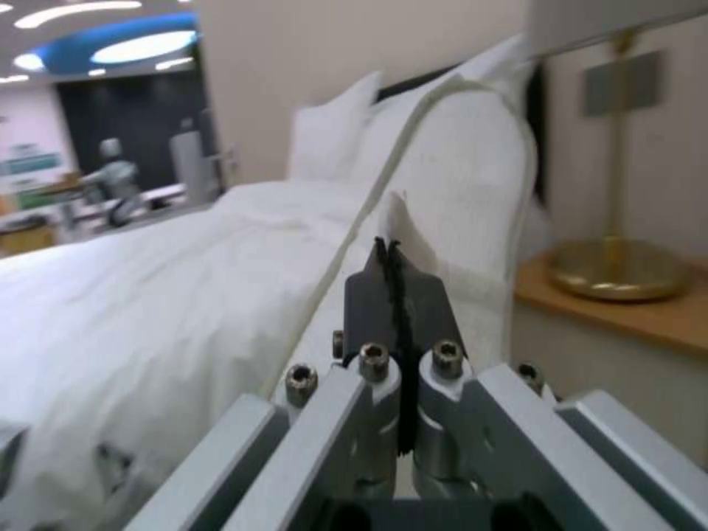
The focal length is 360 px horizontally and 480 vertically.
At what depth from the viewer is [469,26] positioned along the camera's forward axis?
1186 millimetres

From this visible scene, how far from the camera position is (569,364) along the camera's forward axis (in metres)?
0.701

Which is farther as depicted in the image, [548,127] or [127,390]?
[548,127]

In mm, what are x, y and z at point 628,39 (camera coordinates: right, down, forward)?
(468, -291, 611)

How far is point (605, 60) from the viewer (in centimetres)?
88.7

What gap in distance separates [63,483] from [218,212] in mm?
1027

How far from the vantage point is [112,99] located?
4.639 meters

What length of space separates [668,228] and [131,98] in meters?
5.514

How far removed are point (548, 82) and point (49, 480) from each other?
1.231 m

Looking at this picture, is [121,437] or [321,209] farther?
[321,209]

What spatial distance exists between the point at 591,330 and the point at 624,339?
0.167 ft

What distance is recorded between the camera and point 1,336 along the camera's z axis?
0.633 metres

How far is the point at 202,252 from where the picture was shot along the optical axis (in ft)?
3.170

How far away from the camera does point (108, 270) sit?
91.0 cm

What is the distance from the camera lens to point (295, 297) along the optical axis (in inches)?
25.11

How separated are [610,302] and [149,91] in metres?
5.387

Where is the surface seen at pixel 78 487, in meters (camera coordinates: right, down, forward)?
(-0.349, 0.210, 0.450)

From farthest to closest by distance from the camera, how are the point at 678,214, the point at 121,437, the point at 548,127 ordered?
the point at 548,127 → the point at 678,214 → the point at 121,437

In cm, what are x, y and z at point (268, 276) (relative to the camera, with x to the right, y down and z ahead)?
(-16.9, 1.6, 70.1)

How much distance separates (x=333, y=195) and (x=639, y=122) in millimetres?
757

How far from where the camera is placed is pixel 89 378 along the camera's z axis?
0.490 m

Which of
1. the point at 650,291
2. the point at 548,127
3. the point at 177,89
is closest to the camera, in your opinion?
the point at 650,291

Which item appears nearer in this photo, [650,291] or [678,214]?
[650,291]
